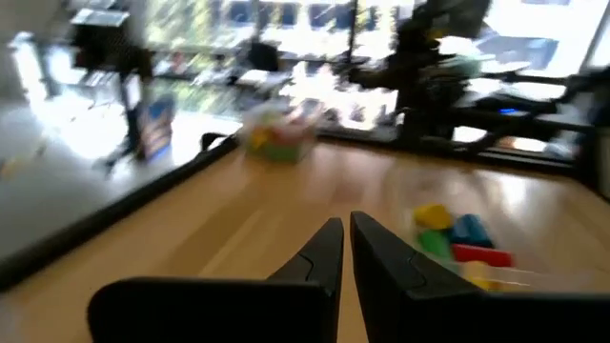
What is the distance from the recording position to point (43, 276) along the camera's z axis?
1.006 ft

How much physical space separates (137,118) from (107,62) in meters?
0.65

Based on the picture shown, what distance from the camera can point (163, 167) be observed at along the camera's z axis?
2.74 meters

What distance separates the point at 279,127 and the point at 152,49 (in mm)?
2116

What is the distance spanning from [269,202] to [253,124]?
20.8 cm

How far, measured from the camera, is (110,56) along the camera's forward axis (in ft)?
7.14

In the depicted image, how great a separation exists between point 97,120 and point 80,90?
37.4 centimetres

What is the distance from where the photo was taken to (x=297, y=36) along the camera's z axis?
10.509 ft

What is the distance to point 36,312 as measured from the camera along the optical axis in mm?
270

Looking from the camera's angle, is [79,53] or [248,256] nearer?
[248,256]

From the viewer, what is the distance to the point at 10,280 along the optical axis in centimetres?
28.9

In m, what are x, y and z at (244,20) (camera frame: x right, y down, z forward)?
(-0.664, -1.613, 3.208)

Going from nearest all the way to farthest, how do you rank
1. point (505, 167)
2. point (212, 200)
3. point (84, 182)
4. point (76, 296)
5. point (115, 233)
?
point (76, 296) < point (115, 233) < point (212, 200) < point (505, 167) < point (84, 182)

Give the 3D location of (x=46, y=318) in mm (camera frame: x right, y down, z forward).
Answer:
(-227, 125, 264)

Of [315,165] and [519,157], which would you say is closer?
[315,165]

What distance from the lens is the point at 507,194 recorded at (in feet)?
1.78

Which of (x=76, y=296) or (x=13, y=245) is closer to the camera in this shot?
(x=76, y=296)

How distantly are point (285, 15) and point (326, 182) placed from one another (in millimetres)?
3089

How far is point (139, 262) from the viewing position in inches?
13.11

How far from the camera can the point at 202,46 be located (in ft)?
10.88

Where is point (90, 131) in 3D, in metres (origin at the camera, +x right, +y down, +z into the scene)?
(-2.407, -0.482, 3.373)

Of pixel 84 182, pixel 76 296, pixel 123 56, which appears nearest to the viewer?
pixel 76 296

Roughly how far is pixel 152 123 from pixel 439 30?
291.4cm
